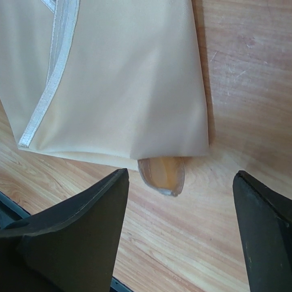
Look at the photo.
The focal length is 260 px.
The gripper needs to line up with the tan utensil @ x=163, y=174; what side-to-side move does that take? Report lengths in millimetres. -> Left: 10 mm.
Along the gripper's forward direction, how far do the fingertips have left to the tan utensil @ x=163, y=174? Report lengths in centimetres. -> Roughly 0.8 cm.
